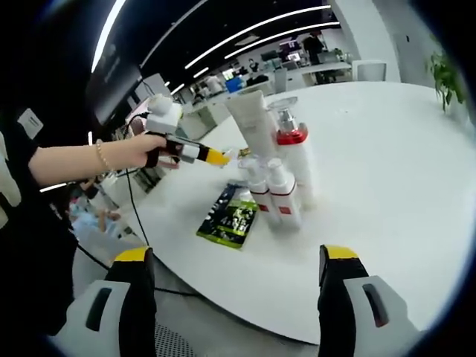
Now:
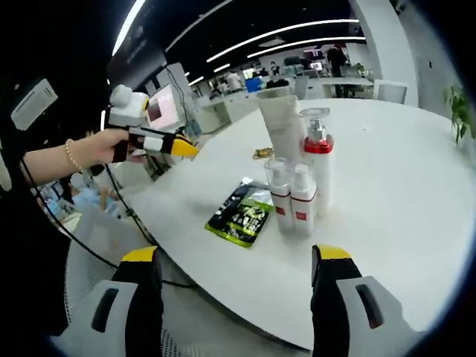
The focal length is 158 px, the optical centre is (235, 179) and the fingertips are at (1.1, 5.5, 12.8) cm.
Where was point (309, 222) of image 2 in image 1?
[295, 215]
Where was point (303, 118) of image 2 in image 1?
[270, 112]
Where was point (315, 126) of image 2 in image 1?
[284, 117]
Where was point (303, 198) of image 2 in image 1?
[282, 193]
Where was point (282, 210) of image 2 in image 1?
[265, 206]
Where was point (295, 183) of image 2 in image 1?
[272, 178]
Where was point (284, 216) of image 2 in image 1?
[268, 213]
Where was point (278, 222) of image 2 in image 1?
[266, 219]
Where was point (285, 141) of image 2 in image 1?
[258, 137]
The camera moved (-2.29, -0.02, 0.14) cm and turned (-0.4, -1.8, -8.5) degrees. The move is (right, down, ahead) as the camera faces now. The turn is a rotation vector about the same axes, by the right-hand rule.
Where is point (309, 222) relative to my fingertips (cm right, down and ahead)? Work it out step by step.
Match in image 1: (295, 215)
Lens distortion: too large to triangulate
Estimated depth: about 18.9 cm
Right of the camera: about 9.9 cm
Down from the camera: about 5.7 cm
From the fingertips = (right, down, depth) - fingertips = (9.9, 5.7, 18.9) - (1.1, 5.5, 12.8) = (8.8, 0.2, 6.1) cm
Between the fingers? no
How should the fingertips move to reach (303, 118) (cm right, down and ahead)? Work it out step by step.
Match in image 1: (270, 112)
Lens distortion: too large to triangulate
Estimated depth: about 17.2 cm
Right of the camera: about 8.4 cm
Down from the camera: about -7.5 cm
From the fingertips = (right, down, depth) - fingertips = (8.4, -7.5, 17.2) - (1.1, 5.5, 12.8) = (7.3, -13.0, 4.4) cm
Between the fingers? no
